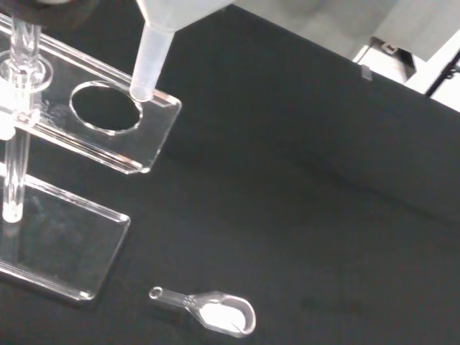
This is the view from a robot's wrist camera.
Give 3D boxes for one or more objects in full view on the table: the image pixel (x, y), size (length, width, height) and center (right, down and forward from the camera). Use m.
- clear glass scoop: [219, 312]; [0.105, 0.029, 0.027]; [-0.025, 0.131, 0.424] m

